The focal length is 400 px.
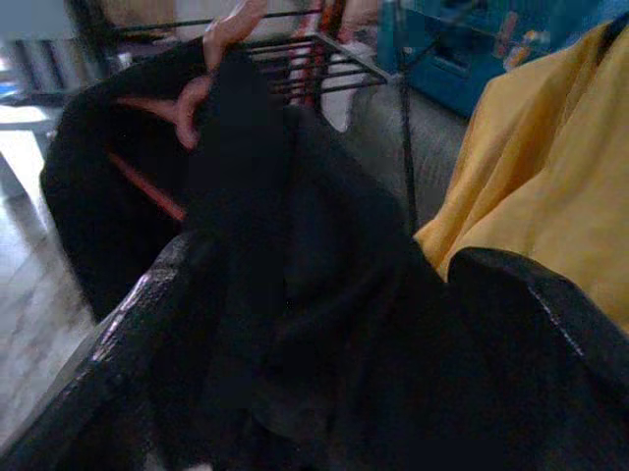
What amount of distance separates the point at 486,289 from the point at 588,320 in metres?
0.024

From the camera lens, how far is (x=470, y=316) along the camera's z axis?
3.69 inches

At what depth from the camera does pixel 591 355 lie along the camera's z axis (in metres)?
0.060

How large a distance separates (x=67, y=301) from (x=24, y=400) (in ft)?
0.734

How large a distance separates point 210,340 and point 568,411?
68mm

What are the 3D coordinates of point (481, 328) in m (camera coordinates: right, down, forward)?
(0.037, 0.021, 0.089)

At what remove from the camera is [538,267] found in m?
0.081

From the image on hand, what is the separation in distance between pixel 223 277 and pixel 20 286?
3.584 feet

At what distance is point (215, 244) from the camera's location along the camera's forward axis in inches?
3.54

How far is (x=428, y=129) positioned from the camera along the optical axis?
86.7cm

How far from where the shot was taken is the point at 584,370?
60mm

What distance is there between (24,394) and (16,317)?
0.196m

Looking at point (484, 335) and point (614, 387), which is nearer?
point (614, 387)

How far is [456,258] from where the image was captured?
0.104 m

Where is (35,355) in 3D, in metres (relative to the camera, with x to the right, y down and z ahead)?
(-0.583, 0.256, 0.831)

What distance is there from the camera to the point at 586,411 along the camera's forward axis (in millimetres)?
59

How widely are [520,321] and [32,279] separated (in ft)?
3.750

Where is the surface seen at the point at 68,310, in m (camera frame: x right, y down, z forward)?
(-0.560, 0.175, 0.904)

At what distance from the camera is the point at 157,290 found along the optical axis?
0.224 ft

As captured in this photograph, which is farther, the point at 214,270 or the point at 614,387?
the point at 214,270
